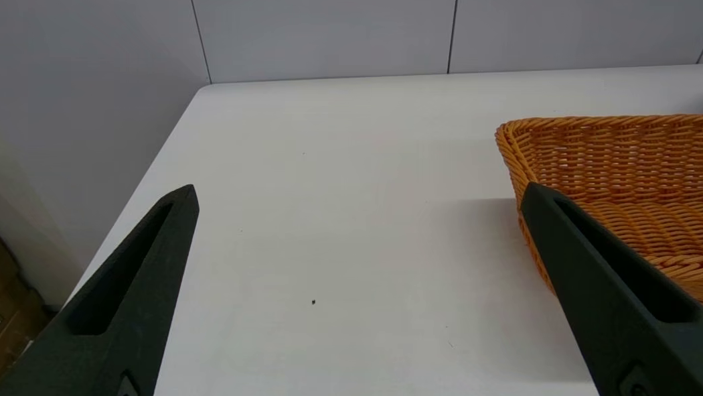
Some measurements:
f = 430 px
The 3D distance between the surface at 411,248 and the surface at 31,279 comes to one hundred nine centimetres.
Measured in 3D, the distance from the surface at 51,170 to the surface at 438,304 is eighty-four centimetres.
Between the surface at 411,248 and the surface at 302,100, the object deeper in the scene is the surface at 302,100.
From the viewpoint of this photo, the surface at 31,279 is one hundred five centimetres away.
The estimated depth of the surface at 519,99 from the camera is sixty-seven centimetres.
The surface at 51,170 is at a depth of eighty-four centimetres.
The estimated depth of the surface at 472,354 from the camera is thirty-two centimetres.
